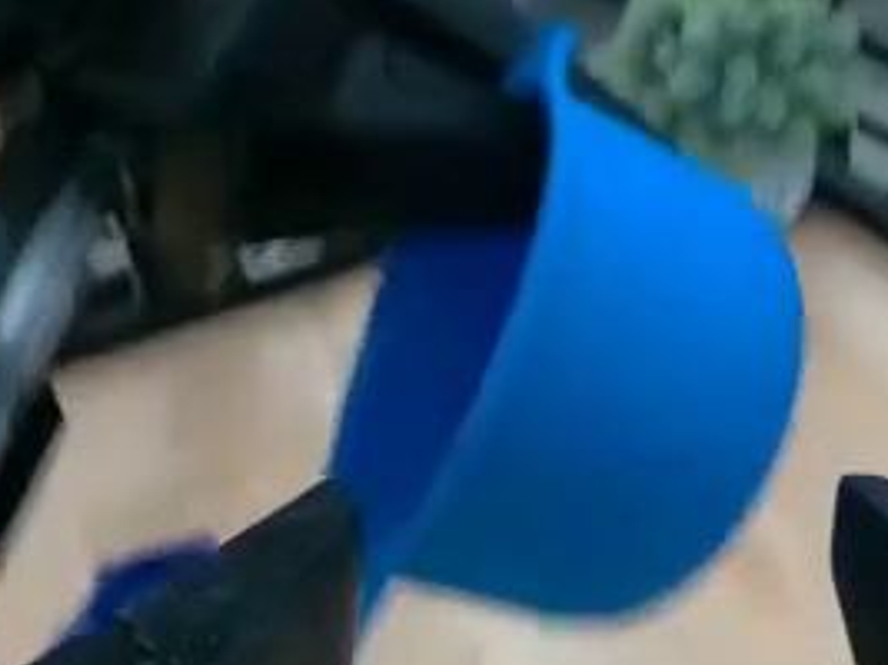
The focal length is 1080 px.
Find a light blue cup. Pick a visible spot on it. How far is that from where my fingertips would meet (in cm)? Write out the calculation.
Where the fingertips would meet: pixel (596, 519), depth ≈ 10.9 cm
Light blue cup: pixel (570, 397), depth ≈ 13.7 cm
Forward = object depth − fingertip depth = 13.7 − 10.9 = 2.8 cm
Right of the fingertips ≈ -0.1 cm
Down from the fingertips ≈ -1.1 cm
Straight-line distance = √(forward² + right² + down²) = √(2.8² + (-0.1)² + (-1.1)²) = 3.0 cm
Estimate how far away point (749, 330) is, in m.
0.148
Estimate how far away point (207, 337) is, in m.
0.616
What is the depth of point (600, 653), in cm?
39.9
